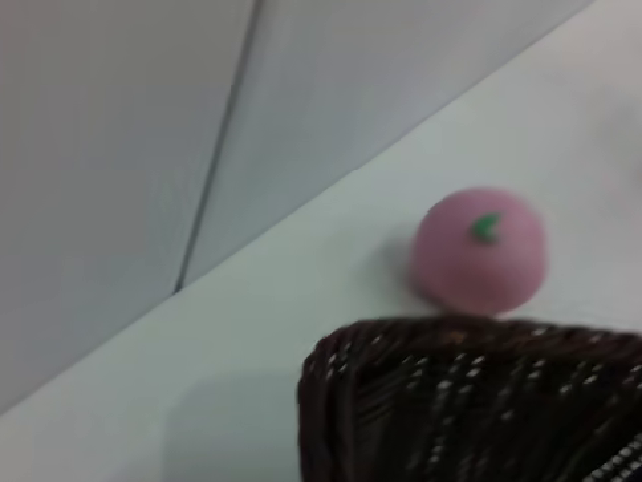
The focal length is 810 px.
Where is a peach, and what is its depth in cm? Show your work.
Pixel: (480, 250)
Endpoints: (413, 241), (546, 260)
Size in pixels = √((546 − 413)² + (260 − 241)²) = 134 px
Actual size ≈ 6.6 cm
Distance = focal length × actual size / size in pixels = 810 × 6.6 / 134 = 39.9 cm
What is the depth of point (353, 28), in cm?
35.6
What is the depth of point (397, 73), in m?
0.44
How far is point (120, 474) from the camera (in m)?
0.35
